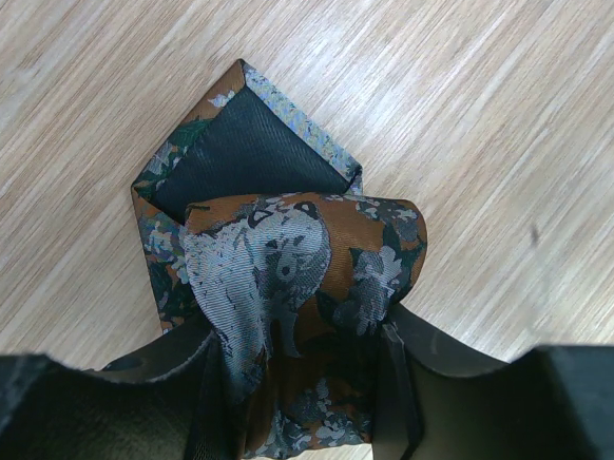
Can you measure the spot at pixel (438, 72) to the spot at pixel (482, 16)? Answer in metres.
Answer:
0.028 m
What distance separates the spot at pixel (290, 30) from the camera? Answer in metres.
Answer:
0.141 m
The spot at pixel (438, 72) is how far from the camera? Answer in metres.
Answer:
0.158 m
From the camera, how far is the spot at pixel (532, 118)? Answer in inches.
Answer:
6.8 in
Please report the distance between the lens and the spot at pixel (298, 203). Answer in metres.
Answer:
0.106 m
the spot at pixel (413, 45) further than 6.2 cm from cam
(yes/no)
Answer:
yes
